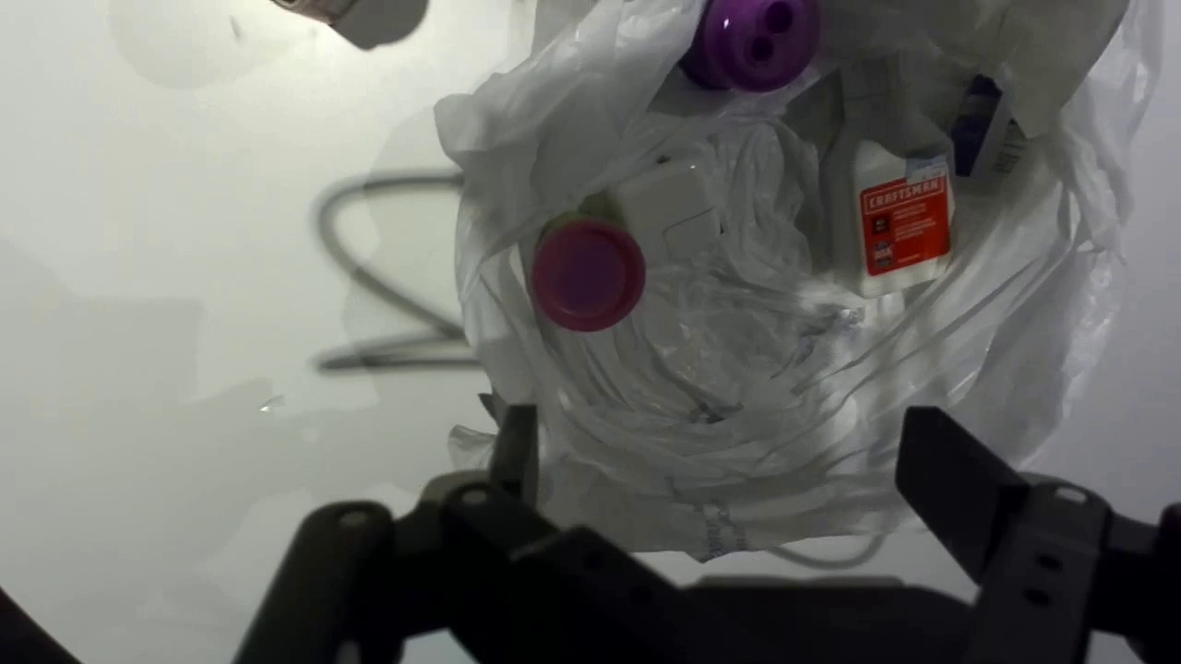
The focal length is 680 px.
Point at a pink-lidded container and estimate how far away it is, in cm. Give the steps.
Pixel: (588, 275)
Opposite edges: (535, 250), (637, 301)
Apparent size = √((637 - 535)² + (301 - 250)²) = 114 px
Real size ≈ 5.1 cm
Distance = focal length × real size / apparent size = 680 × 5.1 / 114 = 30.4 cm
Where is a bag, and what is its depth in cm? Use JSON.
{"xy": [757, 462], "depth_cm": 37.2}
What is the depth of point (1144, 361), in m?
0.44
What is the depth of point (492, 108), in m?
0.26
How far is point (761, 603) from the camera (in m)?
0.09
